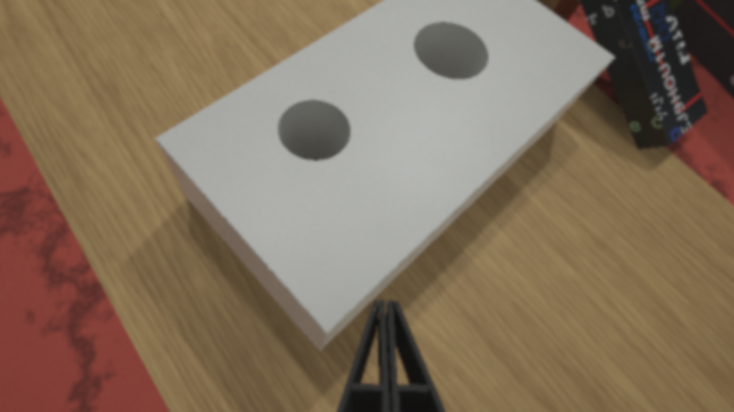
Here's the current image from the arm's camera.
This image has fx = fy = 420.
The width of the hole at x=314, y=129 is 3.3 cm.
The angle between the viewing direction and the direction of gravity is 26 deg.
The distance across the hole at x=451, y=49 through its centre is 4.0 cm.
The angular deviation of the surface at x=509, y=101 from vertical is 90 deg.
